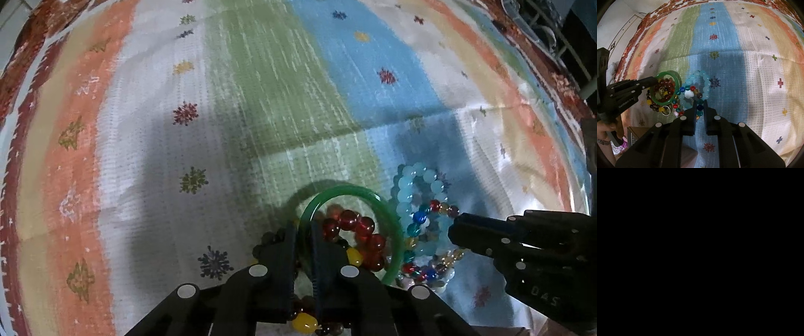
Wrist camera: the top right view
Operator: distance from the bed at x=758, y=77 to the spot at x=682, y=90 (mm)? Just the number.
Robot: 138
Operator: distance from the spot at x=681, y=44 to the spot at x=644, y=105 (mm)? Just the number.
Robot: 203
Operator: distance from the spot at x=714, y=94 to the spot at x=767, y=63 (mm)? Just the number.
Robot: 128
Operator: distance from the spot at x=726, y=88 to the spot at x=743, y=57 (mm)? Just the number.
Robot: 71
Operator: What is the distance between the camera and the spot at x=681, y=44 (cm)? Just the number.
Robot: 19.7
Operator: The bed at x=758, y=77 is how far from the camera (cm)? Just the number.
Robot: 11.5
